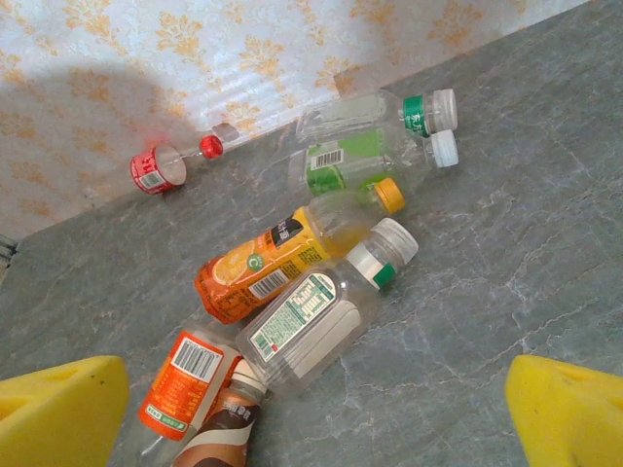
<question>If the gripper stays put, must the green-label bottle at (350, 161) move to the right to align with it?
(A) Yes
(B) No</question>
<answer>B</answer>
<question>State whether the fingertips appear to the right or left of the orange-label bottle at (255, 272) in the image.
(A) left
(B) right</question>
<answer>B</answer>
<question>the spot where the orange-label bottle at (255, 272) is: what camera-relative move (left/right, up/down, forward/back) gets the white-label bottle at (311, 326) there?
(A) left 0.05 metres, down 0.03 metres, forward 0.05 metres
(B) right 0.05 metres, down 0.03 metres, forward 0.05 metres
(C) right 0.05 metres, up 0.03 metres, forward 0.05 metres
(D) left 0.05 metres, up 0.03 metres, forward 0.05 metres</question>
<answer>D</answer>
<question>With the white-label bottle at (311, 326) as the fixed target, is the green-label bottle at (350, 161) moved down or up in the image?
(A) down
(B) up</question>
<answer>A</answer>
